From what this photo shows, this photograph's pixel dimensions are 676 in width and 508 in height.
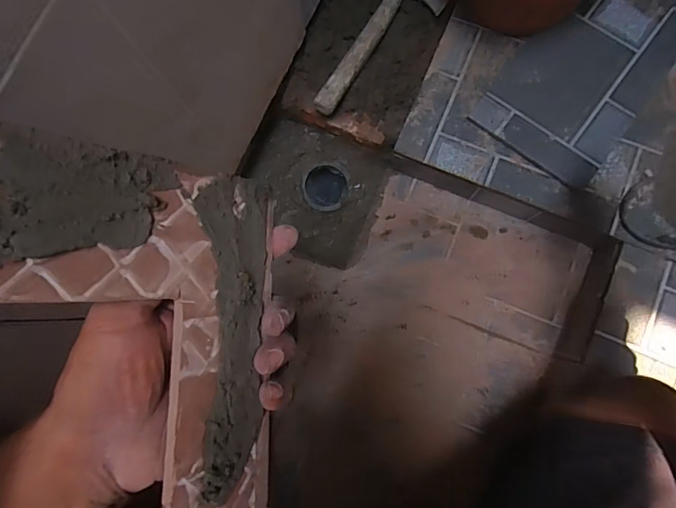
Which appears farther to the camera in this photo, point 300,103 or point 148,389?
point 300,103

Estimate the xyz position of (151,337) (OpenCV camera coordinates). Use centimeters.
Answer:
(-10.0, 4.5, 23.9)

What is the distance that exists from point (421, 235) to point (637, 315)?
1.114ft

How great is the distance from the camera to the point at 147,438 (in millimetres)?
238

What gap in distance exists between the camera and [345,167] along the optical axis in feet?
2.610

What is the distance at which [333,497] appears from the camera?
642 millimetres

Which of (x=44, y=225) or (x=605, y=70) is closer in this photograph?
(x=44, y=225)

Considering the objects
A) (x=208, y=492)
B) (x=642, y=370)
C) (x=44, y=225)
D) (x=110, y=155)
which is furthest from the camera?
(x=642, y=370)

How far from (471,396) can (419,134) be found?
42.3cm

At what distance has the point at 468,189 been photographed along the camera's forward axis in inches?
29.23

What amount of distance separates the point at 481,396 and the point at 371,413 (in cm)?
17.6

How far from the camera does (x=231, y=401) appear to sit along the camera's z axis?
271mm

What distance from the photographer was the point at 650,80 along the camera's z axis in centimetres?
66.8

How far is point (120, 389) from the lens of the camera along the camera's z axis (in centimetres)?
22.5

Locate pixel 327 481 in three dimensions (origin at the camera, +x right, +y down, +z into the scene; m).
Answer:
(-0.014, 0.335, 0.651)

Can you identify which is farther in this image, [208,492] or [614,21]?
[614,21]

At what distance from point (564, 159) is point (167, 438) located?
25.79 inches

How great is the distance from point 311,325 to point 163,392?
48.4 cm

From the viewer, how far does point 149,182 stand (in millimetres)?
232

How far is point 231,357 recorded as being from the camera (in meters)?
0.272

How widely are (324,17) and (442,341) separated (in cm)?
58.6

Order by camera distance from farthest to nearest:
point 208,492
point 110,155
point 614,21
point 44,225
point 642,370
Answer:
point 614,21
point 642,370
point 208,492
point 110,155
point 44,225

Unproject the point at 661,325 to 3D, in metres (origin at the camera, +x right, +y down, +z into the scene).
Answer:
(0.467, 0.103, 0.619)
